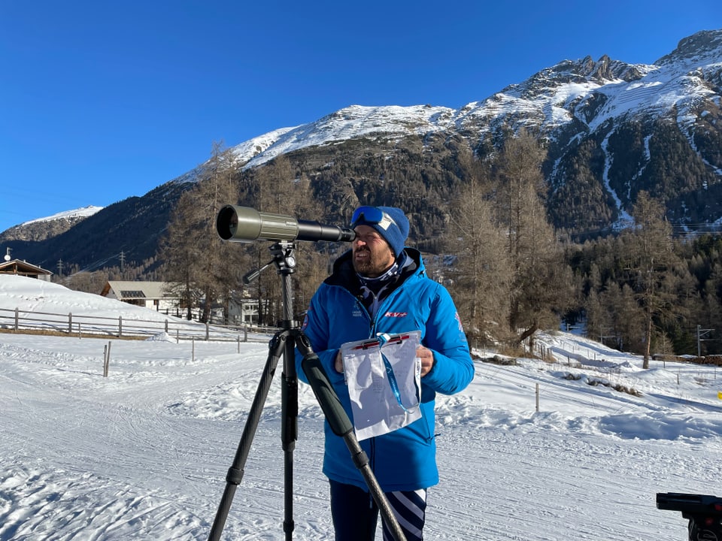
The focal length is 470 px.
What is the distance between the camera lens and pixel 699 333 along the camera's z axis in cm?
4872

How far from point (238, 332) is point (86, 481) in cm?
2292

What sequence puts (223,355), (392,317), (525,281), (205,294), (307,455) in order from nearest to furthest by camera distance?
(392,317) < (307,455) < (223,355) < (525,281) < (205,294)

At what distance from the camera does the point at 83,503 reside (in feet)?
12.0

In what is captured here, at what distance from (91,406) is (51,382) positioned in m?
3.76

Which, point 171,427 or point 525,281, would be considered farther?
point 525,281

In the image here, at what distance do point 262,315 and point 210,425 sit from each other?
2708 centimetres

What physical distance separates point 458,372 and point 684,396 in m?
21.8

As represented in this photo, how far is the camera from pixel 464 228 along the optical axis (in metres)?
23.9

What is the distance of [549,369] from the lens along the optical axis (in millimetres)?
19891

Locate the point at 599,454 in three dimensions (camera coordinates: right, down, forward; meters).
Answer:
(2.93, 2.27, 5.73)

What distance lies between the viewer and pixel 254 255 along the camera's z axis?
101 ft

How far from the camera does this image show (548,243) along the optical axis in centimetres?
2545

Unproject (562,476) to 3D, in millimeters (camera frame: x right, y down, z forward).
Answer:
(2110, 2165, 4879)

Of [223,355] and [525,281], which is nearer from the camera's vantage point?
[223,355]

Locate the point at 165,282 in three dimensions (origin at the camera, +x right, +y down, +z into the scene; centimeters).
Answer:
(-1345, 85, 3195)

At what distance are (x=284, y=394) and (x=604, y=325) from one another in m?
75.6

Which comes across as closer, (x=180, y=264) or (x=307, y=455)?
(x=307, y=455)

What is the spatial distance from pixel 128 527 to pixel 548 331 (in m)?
25.2

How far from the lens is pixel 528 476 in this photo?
193 inches

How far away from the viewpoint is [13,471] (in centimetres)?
444

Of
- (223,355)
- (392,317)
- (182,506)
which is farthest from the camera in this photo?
(223,355)

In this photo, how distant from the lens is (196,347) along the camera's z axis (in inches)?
766
